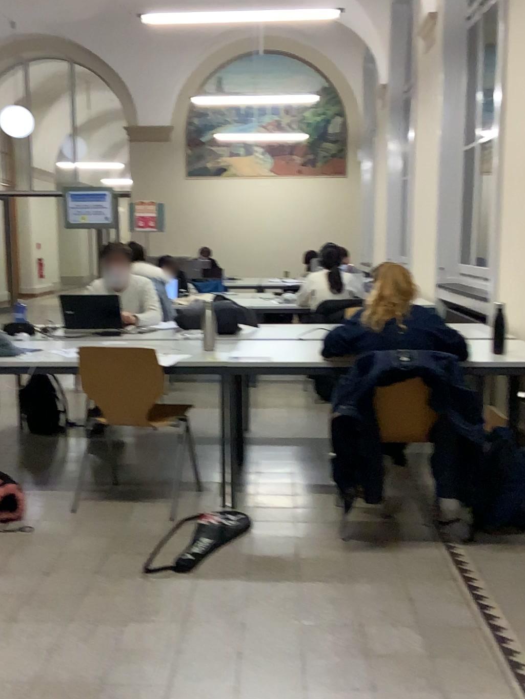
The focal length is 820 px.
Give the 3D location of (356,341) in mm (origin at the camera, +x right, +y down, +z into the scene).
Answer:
(419, -37, 3646)

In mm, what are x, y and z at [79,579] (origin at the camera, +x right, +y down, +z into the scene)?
(-692, 872, 3084)

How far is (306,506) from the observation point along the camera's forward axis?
394 cm

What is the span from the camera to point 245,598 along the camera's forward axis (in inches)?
116

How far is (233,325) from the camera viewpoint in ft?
15.9

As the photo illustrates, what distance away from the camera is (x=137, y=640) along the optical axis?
2621 millimetres

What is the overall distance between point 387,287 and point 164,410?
1.34 m

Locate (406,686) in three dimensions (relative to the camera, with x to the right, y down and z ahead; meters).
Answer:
(0.41, 0.97, 2.38)

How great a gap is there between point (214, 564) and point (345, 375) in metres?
0.99

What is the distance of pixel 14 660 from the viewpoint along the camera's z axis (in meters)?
2.49

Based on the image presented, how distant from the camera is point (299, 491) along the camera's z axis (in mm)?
4175

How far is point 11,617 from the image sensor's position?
2768mm

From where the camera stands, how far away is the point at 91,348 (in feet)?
12.6

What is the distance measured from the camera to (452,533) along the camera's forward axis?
356 centimetres
